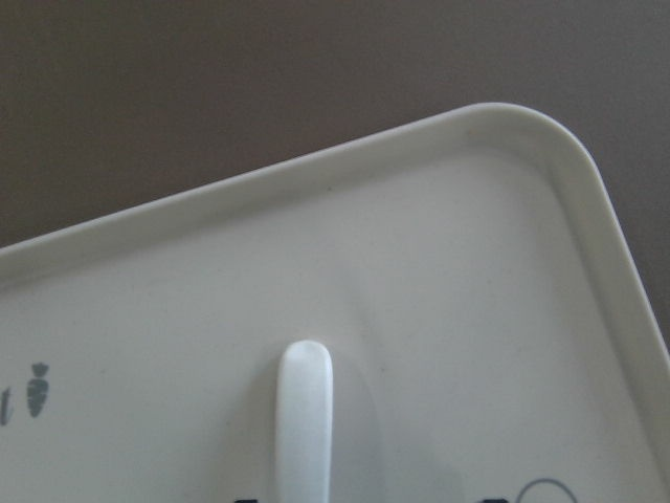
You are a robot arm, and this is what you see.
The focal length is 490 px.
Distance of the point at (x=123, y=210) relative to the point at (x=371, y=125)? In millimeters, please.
91 mm

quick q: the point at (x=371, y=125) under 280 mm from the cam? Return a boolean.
true

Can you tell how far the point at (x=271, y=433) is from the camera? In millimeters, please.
160 mm

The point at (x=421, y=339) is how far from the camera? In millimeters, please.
163 mm

